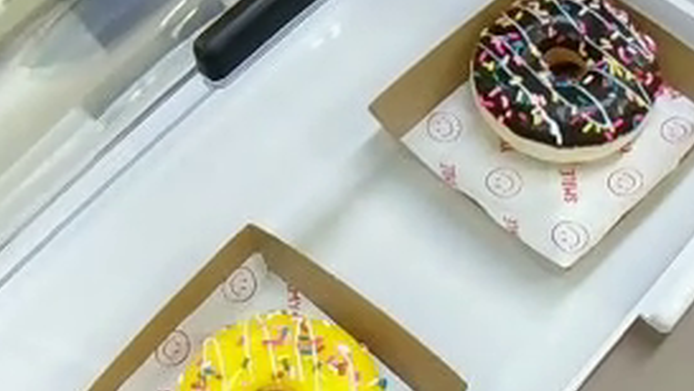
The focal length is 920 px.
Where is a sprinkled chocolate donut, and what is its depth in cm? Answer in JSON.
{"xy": [563, 77], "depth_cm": 45.3}
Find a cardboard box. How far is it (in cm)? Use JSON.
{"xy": [347, 311], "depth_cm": 41.5}
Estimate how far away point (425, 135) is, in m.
0.45
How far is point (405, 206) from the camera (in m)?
0.45
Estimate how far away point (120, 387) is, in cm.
41.8
